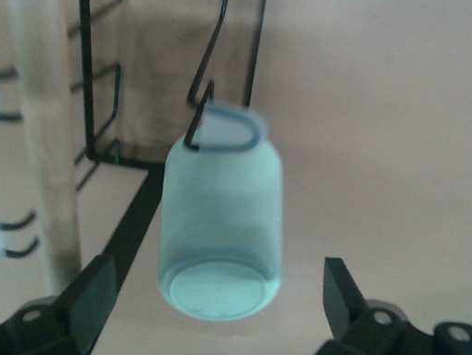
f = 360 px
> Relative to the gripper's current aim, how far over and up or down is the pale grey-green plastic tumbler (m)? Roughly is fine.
0.00 m left and 0.03 m up, roughly.
